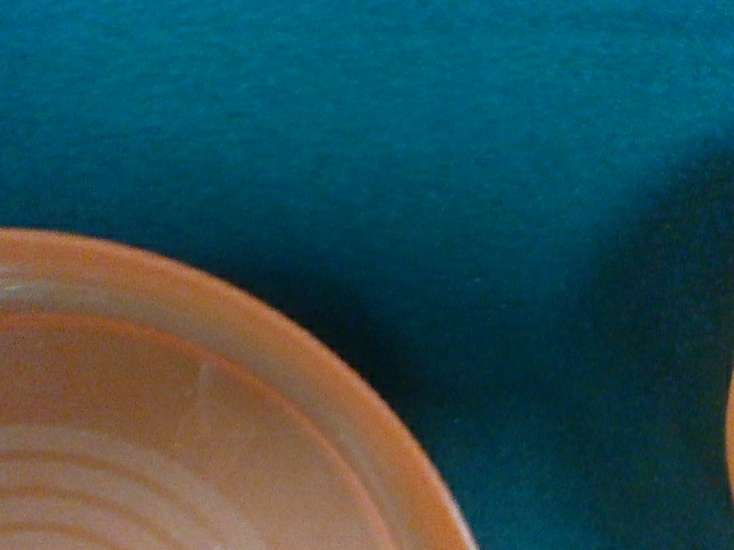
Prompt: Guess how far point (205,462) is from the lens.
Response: 5.9 in

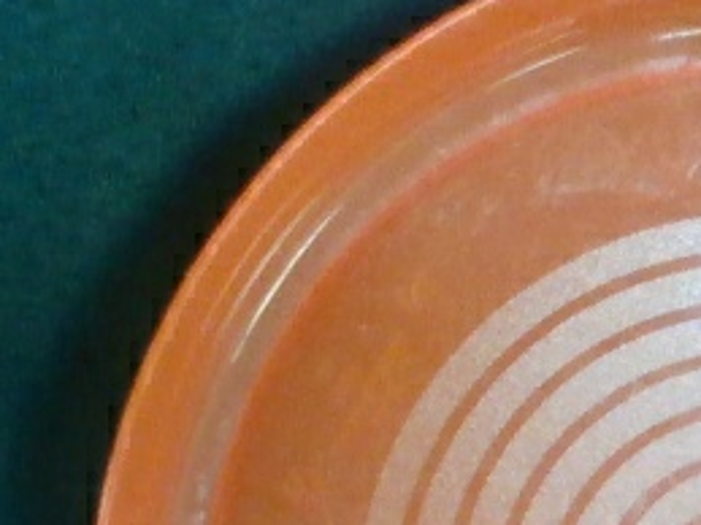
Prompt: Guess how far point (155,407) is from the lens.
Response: 8.3 in

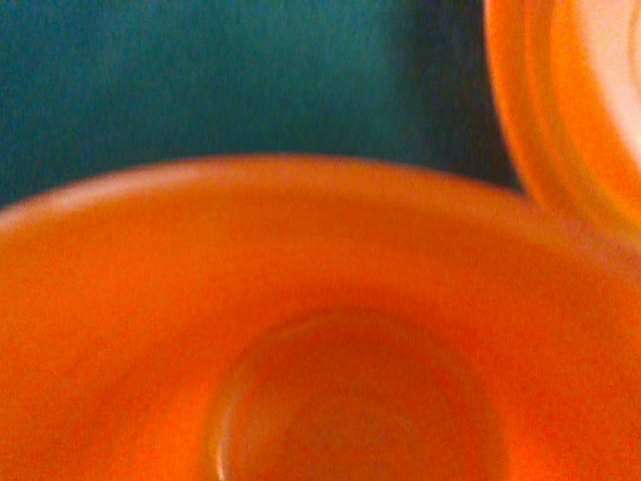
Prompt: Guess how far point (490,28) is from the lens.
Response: 5.6 in

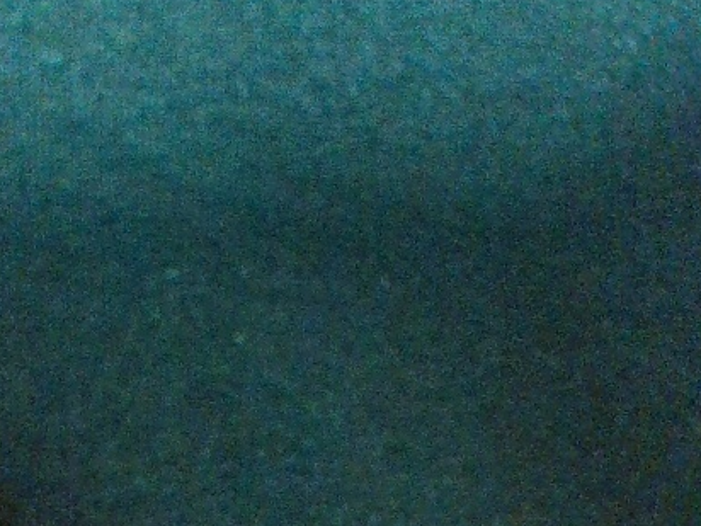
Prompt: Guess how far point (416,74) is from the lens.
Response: 3.3 in

